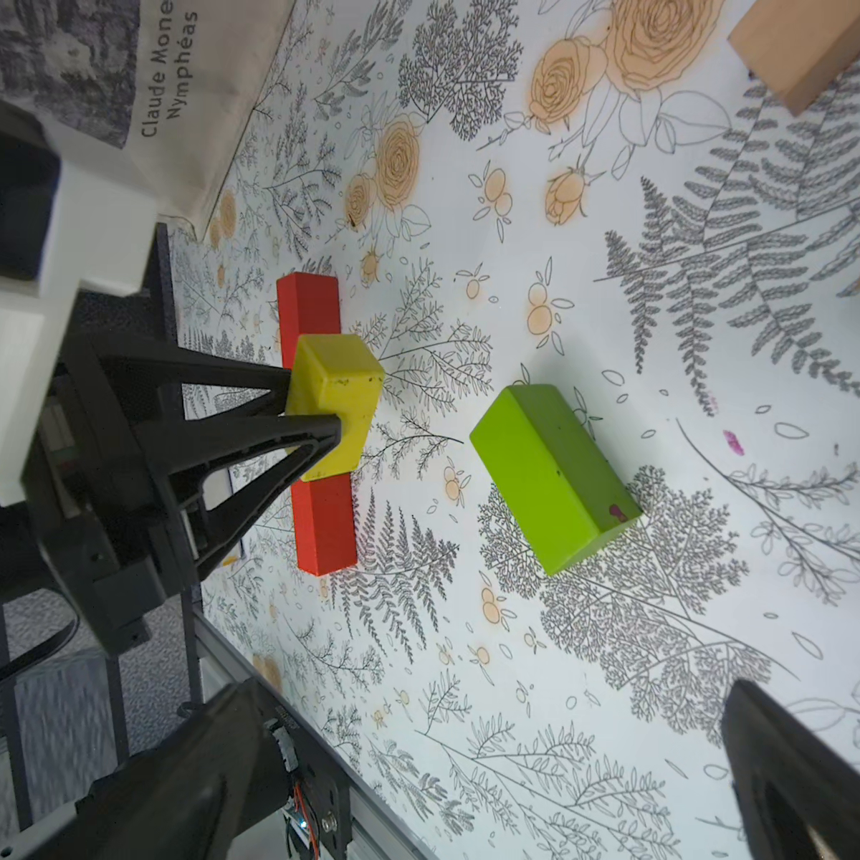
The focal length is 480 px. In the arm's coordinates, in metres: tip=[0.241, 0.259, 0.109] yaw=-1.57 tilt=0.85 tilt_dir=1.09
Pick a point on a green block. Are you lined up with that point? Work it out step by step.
Green block: at (555, 477)
Where the gripper would land if lowered vertically: (695, 569)
Error right in the picture ≈ -0.037 m
Error up in the picture ≈ 0.028 m
Picture right, in the arm's axes = (cos(yaw), sin(yaw)) = (cos(-1.57), sin(-1.57)) = (0.001, -1.000)
Picture up, in the arm's axes = (-sin(yaw), cos(yaw)) = (1.000, 0.001)
Move = error right · picture right + error up · picture up = -0.037 · (0.001, -1.000) + 0.028 · (1.000, 0.001) = (0.028, 0.037) m
New position = tip + move = (0.241, 0.259) + (0.028, 0.037) = (0.269, 0.296) m
Length of the move = √(0.028² + 0.037²) = 0.046 m
Lined up (within 0.02 m)? 0.046 ≥ 0.02, so no
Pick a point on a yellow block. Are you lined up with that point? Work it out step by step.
Yellow block: at (337, 402)
Where the gripper would land if lowered vertically: (695, 569)
Error right in the picture ≈ -0.131 m
Error up in the picture ≈ 0.050 m
Picture right, in the arm's axes = (cos(yaw), sin(yaw)) = (cos(-1.57), sin(-1.57)) = (0.001, -1.000)
Picture up, in the arm's axes = (-sin(yaw), cos(yaw)) = (1.000, 0.001)
Move = error right · picture right + error up · picture up = -0.131 · (0.001, -1.000) + 0.050 · (1.000, 0.001) = (0.050, 0.131) m
New position = tip + move = (0.241, 0.259) + (0.050, 0.131) = (0.291, 0.390) m
Length of the move = √(0.050² + 0.131²) = 0.140 m
Lined up (within 0.02 m)? 0.140 ≥ 0.02, so no
